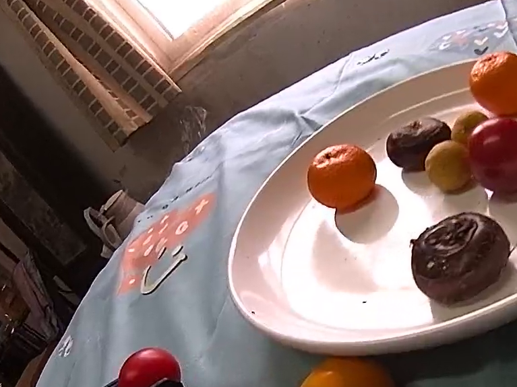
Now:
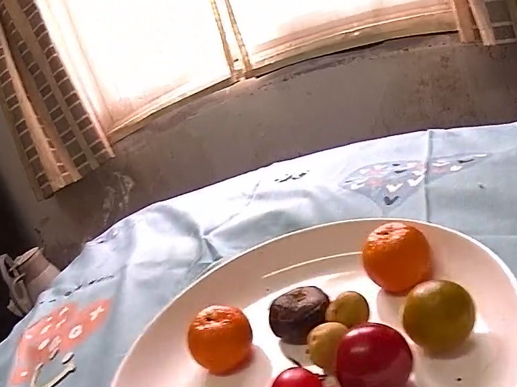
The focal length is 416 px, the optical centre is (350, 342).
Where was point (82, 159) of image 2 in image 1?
[149, 100]
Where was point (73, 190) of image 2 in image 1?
[146, 132]
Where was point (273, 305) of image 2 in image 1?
[390, 137]
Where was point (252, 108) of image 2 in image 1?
[312, 17]
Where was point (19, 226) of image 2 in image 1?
[97, 180]
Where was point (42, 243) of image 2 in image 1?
[125, 188]
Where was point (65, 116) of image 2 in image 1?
[121, 67]
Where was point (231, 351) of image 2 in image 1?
[356, 184]
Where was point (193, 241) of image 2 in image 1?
[289, 124]
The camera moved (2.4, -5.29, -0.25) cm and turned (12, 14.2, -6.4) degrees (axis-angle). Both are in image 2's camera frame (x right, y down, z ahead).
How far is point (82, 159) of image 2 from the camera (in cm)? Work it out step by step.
Same point in image 1: (149, 100)
Lens distortion: too large to triangulate
Depth by eye ≈ 92.3 cm
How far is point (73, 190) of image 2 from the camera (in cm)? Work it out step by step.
Same point in image 1: (146, 132)
Lens distortion: too large to triangulate
Depth by eye ≈ 109.3 cm
